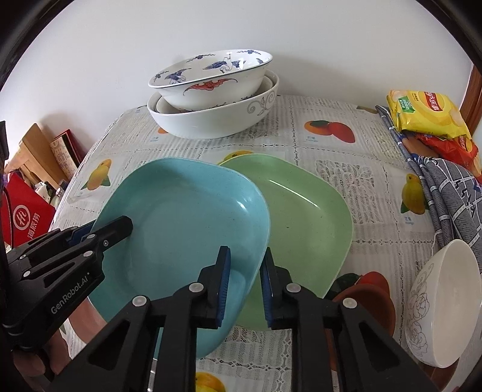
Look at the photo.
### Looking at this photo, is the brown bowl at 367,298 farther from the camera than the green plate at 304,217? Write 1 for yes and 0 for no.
0

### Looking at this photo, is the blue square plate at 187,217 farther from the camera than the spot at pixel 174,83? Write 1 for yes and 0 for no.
0

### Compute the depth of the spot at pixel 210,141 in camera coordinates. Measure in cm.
25.1 cm.

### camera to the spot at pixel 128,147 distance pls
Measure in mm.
270 mm.

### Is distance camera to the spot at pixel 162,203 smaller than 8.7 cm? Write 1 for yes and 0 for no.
0

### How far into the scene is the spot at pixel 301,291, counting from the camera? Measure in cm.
7.5 cm.

